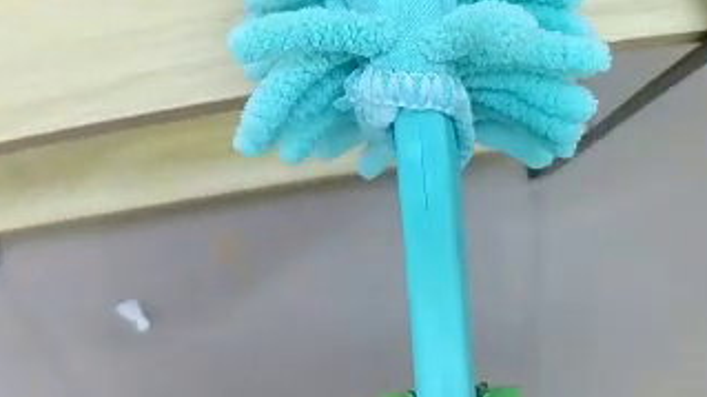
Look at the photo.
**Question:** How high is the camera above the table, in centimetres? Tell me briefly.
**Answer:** The camera is 20.0 centimetres above the table.

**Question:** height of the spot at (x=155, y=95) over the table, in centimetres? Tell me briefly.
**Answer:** Relative to the table, the height of the spot at (x=155, y=95) is 0.0 centimetres.

